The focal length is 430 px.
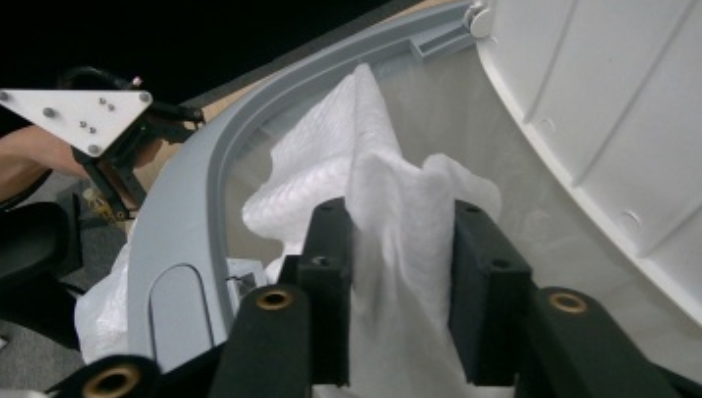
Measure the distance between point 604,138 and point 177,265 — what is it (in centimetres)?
14.5

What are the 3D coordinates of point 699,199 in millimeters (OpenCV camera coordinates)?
(92, 0, 111)

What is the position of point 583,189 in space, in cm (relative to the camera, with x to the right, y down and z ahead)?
(8.4, -0.4, 15.3)

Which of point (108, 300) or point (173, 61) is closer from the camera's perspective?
point (108, 300)

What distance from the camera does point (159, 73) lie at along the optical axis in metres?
1.248

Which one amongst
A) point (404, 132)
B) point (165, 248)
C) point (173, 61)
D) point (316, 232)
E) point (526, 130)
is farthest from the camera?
point (173, 61)

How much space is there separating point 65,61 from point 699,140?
1.343 m

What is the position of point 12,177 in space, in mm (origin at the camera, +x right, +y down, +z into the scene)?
(-330, -21, 414)

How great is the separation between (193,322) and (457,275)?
0.084 meters

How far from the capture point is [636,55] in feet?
0.378

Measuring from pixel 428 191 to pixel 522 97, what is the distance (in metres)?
0.096

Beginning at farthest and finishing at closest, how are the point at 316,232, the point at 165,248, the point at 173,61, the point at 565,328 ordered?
the point at 173,61 > the point at 165,248 > the point at 316,232 > the point at 565,328

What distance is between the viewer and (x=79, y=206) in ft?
4.564

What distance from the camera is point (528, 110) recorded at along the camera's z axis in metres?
0.166

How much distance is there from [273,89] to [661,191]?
0.141 m

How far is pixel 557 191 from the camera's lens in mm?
198

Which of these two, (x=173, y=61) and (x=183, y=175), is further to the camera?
(x=173, y=61)

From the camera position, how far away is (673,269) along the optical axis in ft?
0.416

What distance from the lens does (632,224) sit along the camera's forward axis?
13.7 centimetres

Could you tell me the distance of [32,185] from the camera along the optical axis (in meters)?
0.436

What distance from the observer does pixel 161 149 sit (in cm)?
53.5

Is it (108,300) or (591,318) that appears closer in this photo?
(591,318)
